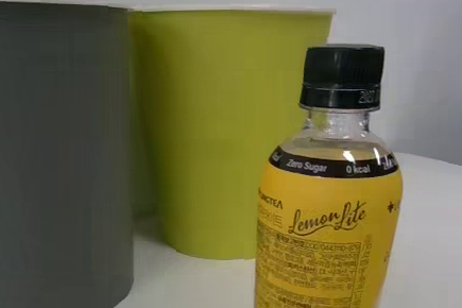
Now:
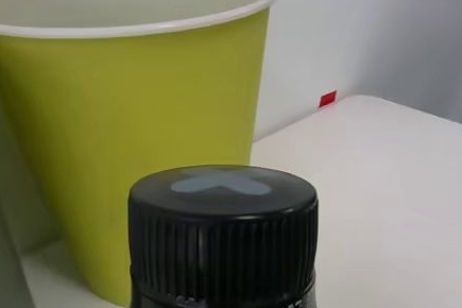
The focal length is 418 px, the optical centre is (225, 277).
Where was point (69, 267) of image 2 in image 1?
[154, 235]
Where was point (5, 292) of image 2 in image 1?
[127, 193]
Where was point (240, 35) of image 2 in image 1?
[314, 26]
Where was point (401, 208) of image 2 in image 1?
[439, 216]
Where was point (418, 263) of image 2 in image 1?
[455, 247]
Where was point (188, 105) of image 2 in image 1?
[274, 70]
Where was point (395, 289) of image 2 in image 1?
[433, 260]
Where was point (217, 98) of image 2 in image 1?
[294, 69]
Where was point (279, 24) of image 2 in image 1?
hidden
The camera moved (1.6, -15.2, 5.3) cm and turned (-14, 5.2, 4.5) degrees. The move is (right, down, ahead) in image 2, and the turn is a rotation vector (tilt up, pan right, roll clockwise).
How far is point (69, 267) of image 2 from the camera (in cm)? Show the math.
Match in image 1: (154, 235)
Lens distortion: small
With the camera's turn undone = (154, 235) rotated by (14, -5.2, -4.5) degrees = (101, 133)
Disparity in y = 133 - 267 = -134 px
Pixels from centre = 133 - 277 = -144 px
Depth = (focal length * move down - pixels from centre * move ahead) / disparity = (418 * (-15.2) - (-144) * 5.3) / (-134) = (-6353.6 - (-763.2)) / (-134) = -5590.4 / (-134) = 41.7 cm
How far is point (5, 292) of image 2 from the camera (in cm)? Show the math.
Match in image 1: (127, 193)
Lens distortion: small
With the camera's turn undone = (127, 193) rotated by (14, -5.2, -4.5) degrees = (64, 86)
Disparity in y = 86 - 292 = -206 px
Pixels from centre = 86 - 277 = -191 px
Depth = (focal length * move down - pixels from centre * move ahead) / disparity = (418 * (-15.2) - (-191) * 5.3) / (-206) = (-6353.6 - (-1012.3)) / (-206) = -5341.3 / (-206) = 25.9 cm
